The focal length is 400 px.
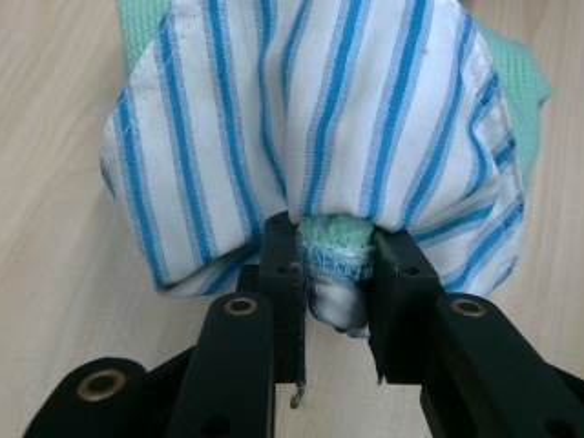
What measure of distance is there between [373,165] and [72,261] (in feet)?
0.41

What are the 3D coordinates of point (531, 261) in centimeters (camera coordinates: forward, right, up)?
(16.4, 10.1, -1.8)

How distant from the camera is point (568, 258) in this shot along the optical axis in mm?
165

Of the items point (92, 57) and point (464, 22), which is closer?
point (464, 22)

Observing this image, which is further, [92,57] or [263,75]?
[92,57]

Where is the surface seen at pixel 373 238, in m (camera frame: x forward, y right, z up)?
(0.093, 0.019, -0.005)

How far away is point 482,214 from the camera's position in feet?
0.32

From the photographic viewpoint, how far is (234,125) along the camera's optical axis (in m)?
0.10

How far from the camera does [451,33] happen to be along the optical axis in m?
0.09

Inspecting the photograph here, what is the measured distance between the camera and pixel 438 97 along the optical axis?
0.09 m

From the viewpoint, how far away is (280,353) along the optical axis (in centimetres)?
7.9

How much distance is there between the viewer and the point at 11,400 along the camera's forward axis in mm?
138

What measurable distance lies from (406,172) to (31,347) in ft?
0.47

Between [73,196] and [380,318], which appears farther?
[73,196]

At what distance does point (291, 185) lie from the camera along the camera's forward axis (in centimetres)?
9.2

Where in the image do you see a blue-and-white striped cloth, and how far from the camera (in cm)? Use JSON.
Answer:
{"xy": [311, 119], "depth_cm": 8.6}

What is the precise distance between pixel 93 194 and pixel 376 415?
0.14 m

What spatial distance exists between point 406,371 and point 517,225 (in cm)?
5.3
